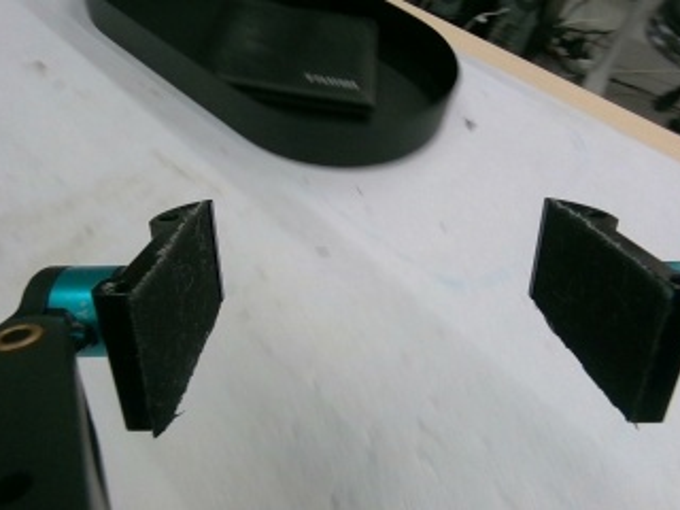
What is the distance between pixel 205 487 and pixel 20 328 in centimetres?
10.9

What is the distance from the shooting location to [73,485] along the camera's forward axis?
1.81 inches

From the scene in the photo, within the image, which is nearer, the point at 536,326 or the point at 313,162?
the point at 536,326

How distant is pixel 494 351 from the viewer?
200 millimetres

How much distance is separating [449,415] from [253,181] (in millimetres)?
150

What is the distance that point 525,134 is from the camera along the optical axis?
0.302 metres

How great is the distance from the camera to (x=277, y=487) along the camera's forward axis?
158mm

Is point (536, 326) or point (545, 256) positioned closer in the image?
point (545, 256)

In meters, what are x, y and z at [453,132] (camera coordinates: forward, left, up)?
(0.294, -0.072, 0.078)

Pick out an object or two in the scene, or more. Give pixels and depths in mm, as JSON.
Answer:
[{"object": "tray", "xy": [358, 132], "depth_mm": 240}]

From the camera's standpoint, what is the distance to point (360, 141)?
0.245 meters

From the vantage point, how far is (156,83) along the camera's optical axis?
28.7 cm

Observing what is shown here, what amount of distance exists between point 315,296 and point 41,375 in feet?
0.490

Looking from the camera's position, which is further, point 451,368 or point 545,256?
point 451,368

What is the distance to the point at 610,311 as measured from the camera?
8.6 centimetres

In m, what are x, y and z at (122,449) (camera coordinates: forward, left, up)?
(0.159, 0.075, -0.067)

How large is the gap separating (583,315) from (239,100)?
0.209 meters

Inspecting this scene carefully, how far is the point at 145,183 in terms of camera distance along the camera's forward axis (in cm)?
23.5
